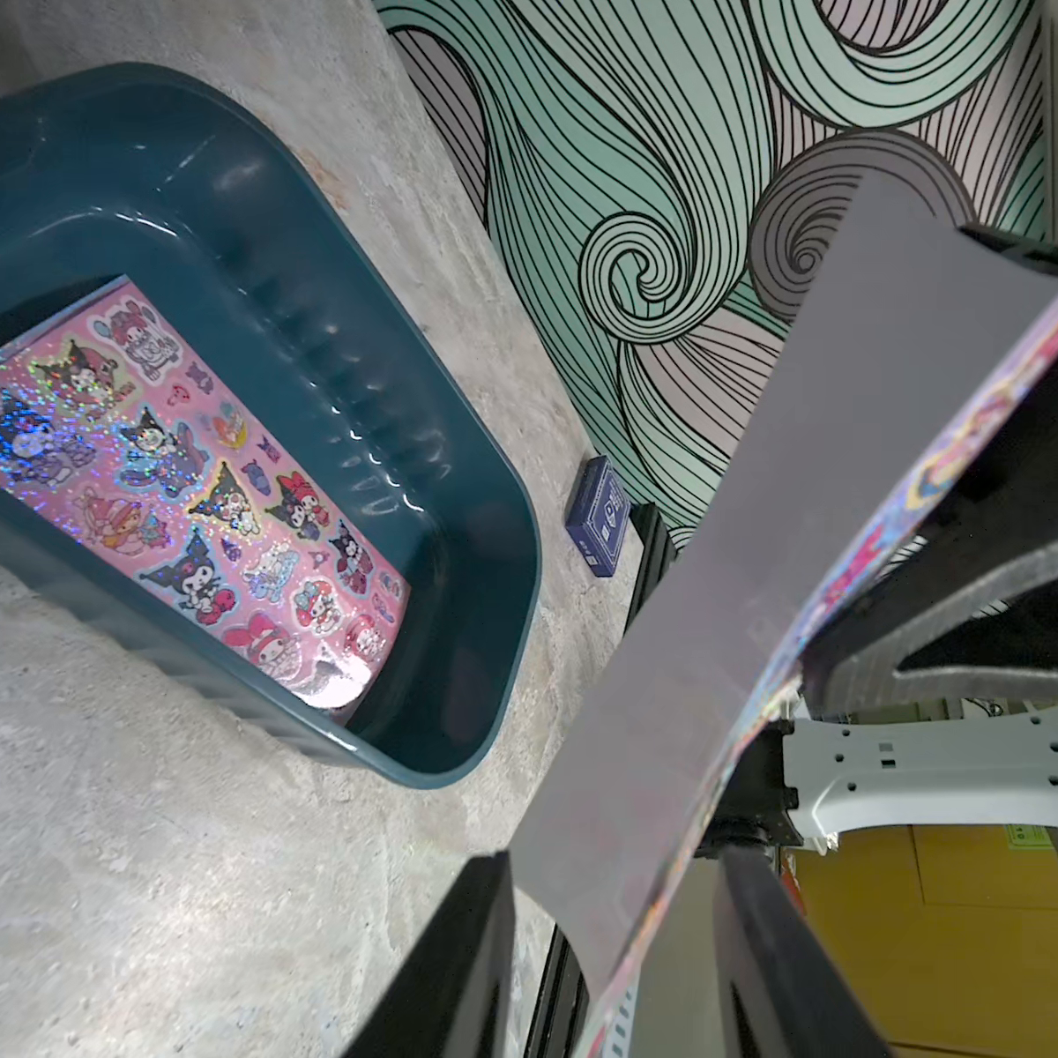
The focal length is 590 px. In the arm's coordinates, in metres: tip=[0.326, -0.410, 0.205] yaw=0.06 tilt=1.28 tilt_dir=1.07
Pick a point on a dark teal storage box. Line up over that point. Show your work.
Dark teal storage box: pixel (107, 174)
Going straight down, the gripper lands at: (56, 873)
Error right in the image ≈ -0.069 m (as if seen from straight overhead; perspective puts the point's pixel right of the landing spot)
Error up in the image ≈ 0.200 m
Image right, in the arm's axes = (cos(yaw), sin(yaw)) = (cos(0.06), sin(0.06)) = (0.998, 0.060)
Image up, in the arm's axes = (-sin(yaw), cos(yaw)) = (-0.060, 0.998)
Move = error right · image right + error up · image up = -0.069 · (0.998, 0.060) + 0.200 · (-0.060, 0.998) = (-0.081, 0.195) m
New position = tip + move = (0.326, -0.410) + (-0.081, 0.195) = (0.245, -0.215) m
Distance to move = √((-0.081)² + 0.195²) = 0.211 m
Lined up to begin with (within 0.02 m)? 0.211 ≥ 0.02, so no
